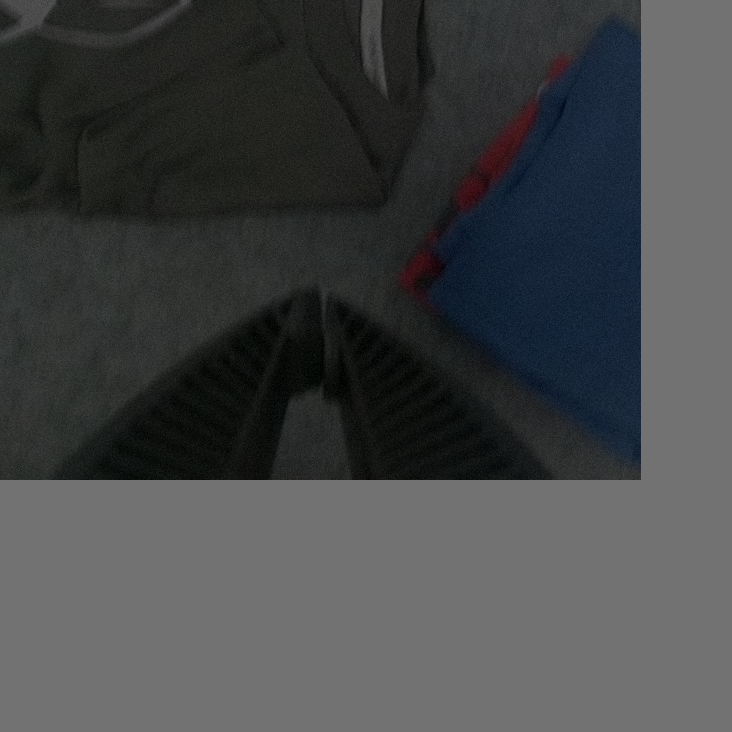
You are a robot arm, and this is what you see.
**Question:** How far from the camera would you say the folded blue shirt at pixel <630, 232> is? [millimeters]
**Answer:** 297 mm

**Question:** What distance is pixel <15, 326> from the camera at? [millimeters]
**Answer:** 276 mm

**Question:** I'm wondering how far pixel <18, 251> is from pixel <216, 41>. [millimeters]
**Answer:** 127 mm

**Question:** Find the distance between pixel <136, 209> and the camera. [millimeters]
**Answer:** 292 mm

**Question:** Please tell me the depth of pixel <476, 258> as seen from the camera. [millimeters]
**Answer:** 282 mm

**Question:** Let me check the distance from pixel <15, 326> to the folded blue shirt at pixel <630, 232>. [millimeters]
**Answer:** 269 mm

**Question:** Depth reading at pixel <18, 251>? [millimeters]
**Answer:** 280 mm

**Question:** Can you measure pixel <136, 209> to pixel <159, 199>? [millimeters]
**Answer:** 11 mm

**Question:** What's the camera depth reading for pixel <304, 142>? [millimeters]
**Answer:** 314 mm

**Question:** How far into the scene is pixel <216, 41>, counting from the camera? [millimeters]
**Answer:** 312 mm

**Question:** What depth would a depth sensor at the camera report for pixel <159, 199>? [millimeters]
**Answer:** 295 mm

